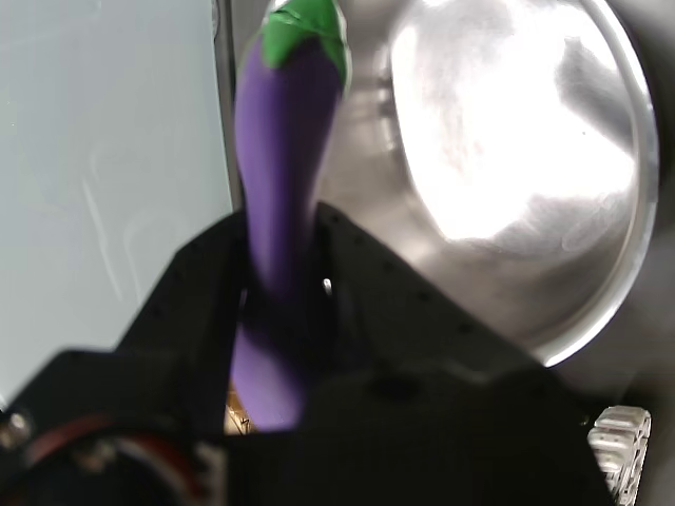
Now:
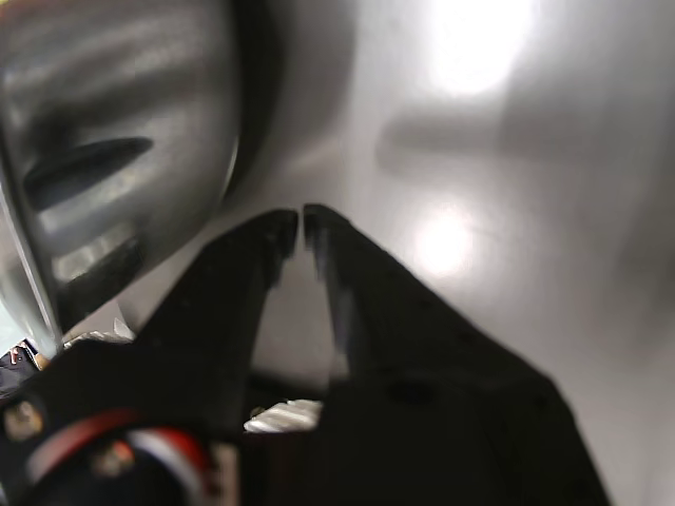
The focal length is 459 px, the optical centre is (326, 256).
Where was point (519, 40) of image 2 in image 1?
out of view
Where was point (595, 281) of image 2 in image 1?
out of view
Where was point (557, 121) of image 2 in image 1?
out of view
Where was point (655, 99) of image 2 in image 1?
out of view
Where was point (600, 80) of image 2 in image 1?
out of view
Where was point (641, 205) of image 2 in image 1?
out of view
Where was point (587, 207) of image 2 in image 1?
out of view
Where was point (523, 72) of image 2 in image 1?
out of view
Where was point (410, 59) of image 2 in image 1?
out of view
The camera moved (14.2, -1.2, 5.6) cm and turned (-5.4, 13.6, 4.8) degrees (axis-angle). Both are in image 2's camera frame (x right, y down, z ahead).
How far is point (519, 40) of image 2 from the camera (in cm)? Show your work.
Match in image 1: out of view, so can't triangulate
Depth by eye ~ 9.9 cm
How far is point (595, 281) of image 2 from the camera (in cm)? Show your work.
Match in image 1: out of view, so can't triangulate
Depth by eye ~ 12.0 cm
